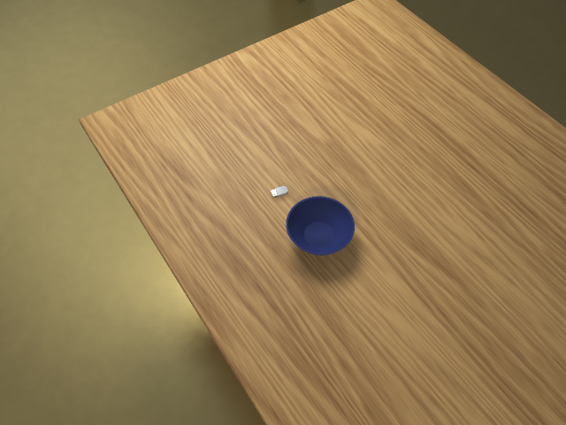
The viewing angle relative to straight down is 33 deg.
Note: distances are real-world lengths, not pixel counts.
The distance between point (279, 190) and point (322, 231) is 5.4 inches.
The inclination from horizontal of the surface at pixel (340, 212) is 54 deg.
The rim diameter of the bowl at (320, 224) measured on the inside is 5.2 inches.
